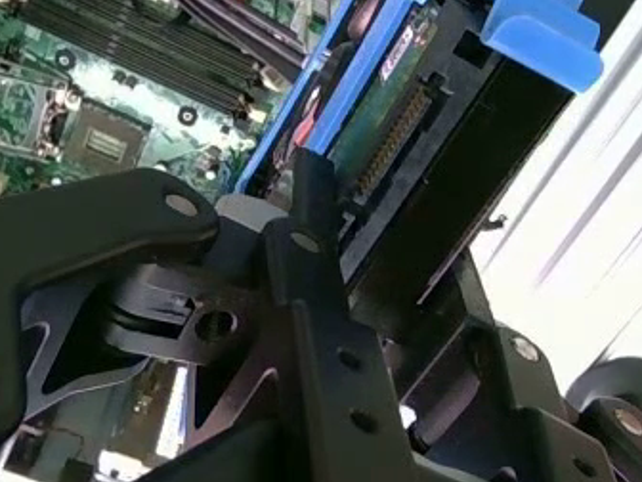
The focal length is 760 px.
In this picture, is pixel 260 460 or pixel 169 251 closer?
pixel 260 460

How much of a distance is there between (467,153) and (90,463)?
0.337 m

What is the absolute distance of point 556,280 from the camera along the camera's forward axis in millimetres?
516

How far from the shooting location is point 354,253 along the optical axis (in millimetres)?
138

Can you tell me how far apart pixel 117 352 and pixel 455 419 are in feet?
0.180

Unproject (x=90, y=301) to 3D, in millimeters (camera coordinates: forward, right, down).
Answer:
(101, -31, 8)

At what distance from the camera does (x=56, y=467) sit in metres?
0.384

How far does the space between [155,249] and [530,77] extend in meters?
0.065

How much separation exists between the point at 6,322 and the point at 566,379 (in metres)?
0.533

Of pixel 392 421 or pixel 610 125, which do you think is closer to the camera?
pixel 392 421

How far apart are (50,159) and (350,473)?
0.423 metres

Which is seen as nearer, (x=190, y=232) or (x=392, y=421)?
(x=392, y=421)

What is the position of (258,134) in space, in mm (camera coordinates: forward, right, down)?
(453, -37, -63)

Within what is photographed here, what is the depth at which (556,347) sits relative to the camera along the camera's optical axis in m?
0.542

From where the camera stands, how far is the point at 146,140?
1.476ft

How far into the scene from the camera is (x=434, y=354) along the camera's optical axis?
0.132m

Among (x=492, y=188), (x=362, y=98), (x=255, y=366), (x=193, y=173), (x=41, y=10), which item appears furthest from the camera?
(x=193, y=173)

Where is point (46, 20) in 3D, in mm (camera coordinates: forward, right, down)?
(414, -150, -120)

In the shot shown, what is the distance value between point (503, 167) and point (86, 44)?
34.7 cm

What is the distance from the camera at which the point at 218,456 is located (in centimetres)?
7.7

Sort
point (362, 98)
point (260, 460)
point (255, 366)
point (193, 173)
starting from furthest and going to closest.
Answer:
point (193, 173) → point (362, 98) → point (255, 366) → point (260, 460)

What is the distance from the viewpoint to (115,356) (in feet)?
0.351

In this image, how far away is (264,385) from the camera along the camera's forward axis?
0.095m
